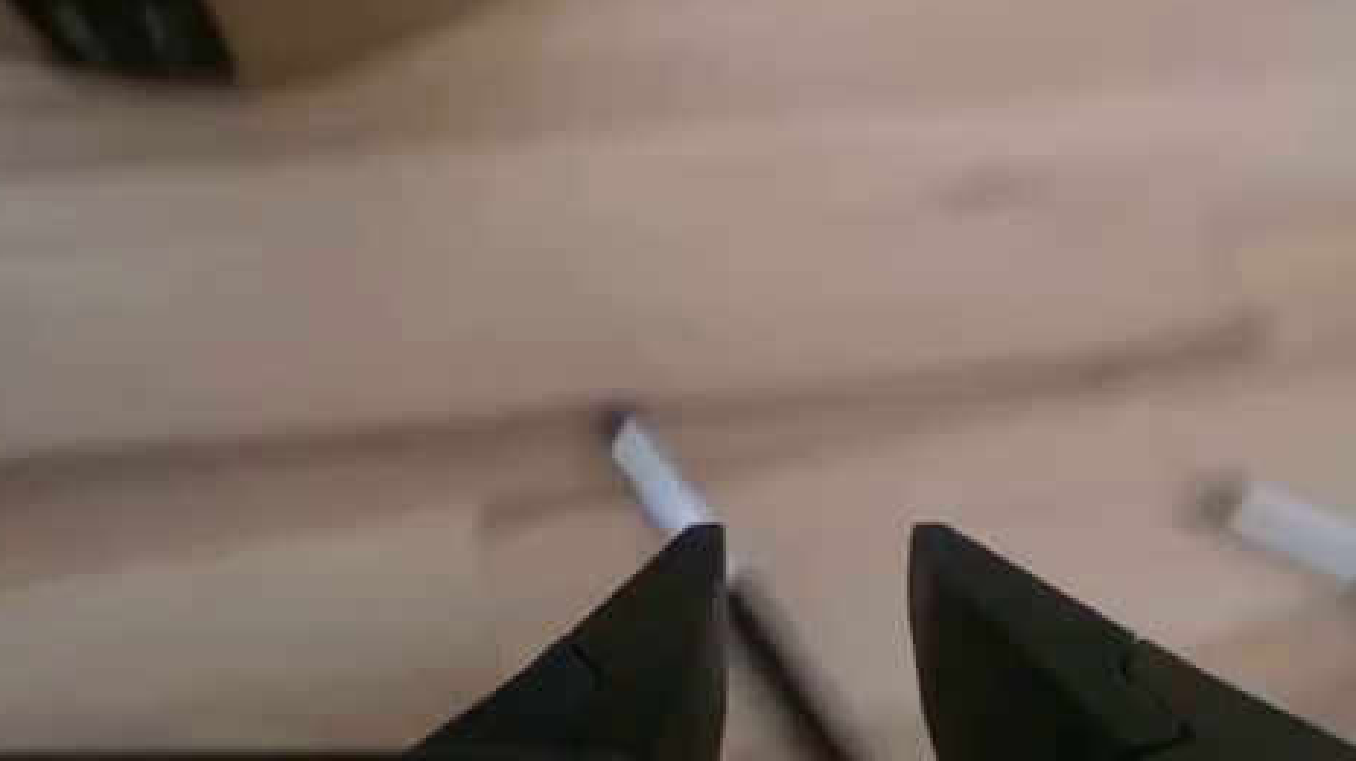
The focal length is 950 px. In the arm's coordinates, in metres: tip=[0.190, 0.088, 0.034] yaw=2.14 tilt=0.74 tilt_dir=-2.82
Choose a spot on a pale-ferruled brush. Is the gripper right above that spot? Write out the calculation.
Pale-ferruled brush: at (669, 494)
Where the gripper would land: (732, 630)
Gap right in the image ≈ -0.011 m
Gap up in the image ≈ 0.022 m
Image right, in the arm's axes = (cos(yaw), sin(yaw)) = (cos(2.14), sin(2.14)) = (-0.539, 0.842)
Image up, in the arm's axes = (-sin(yaw), cos(yaw)) = (-0.842, -0.539)
Move = gap right × image right + gap up × image up = -0.011 × (-0.539, 0.842) + 0.022 × (-0.842, -0.539) = (-0.013, -0.021) m
Target = tip + move = (0.190, 0.088) + (-0.013, -0.021) = (0.177, 0.067) m
Distance to move = √((-0.013)² + (-0.021)²) = 0.025 m
Lined up (within 0.02 m)? 0.025 ≥ 0.02, so no
